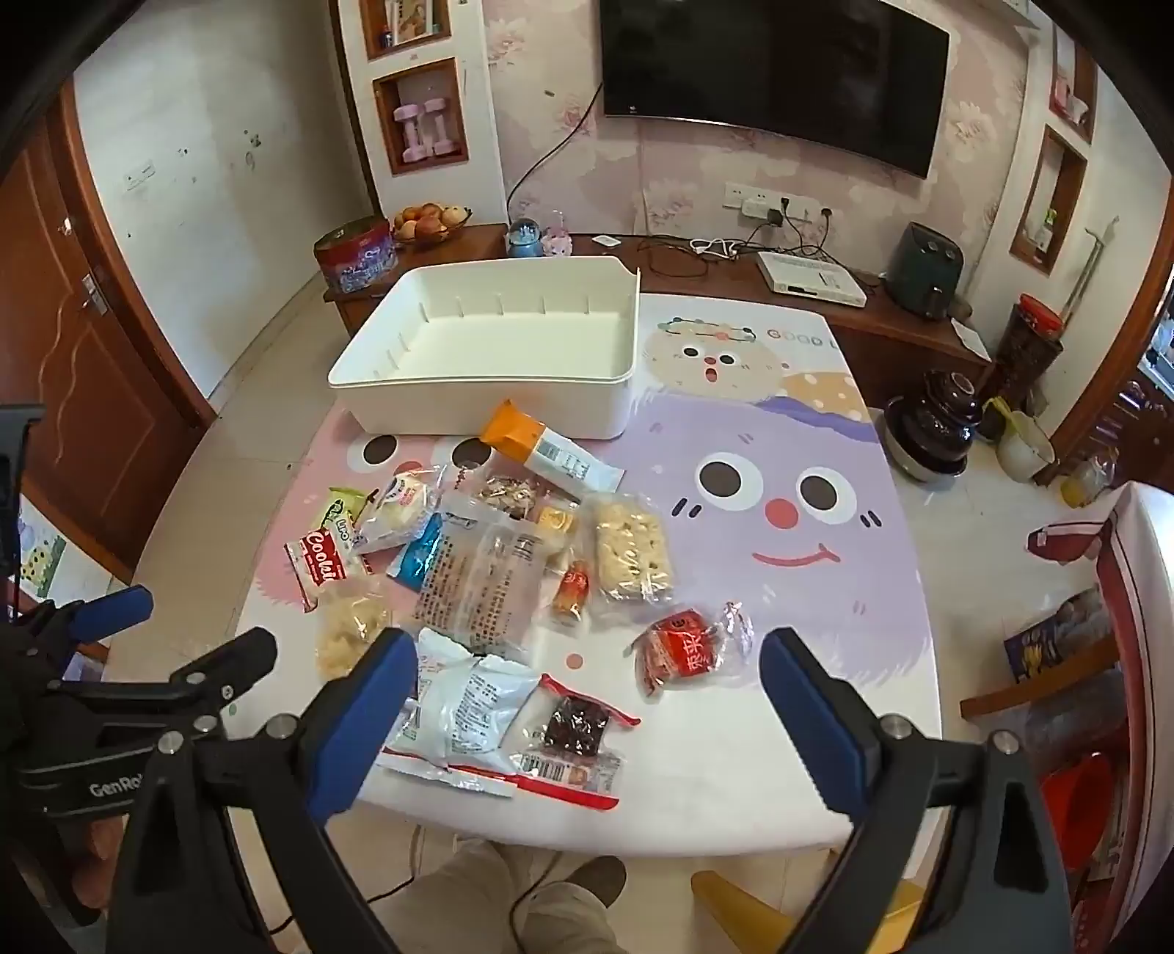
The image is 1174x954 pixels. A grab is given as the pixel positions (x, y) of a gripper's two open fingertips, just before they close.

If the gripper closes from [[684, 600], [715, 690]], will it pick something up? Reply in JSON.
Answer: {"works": true}

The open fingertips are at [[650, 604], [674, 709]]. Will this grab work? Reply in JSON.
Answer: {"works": false, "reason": "blocked"}

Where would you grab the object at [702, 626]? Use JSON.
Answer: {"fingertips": [[684, 603], [712, 688]]}

